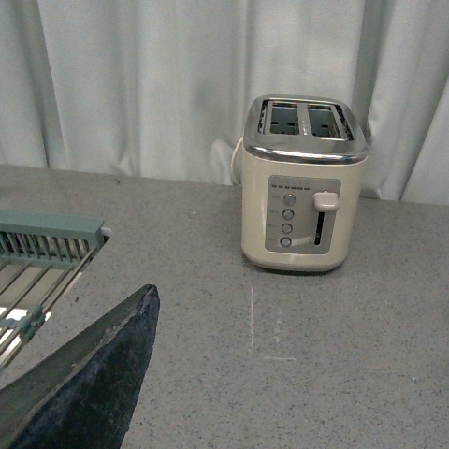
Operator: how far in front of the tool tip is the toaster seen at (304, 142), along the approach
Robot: 13 inches
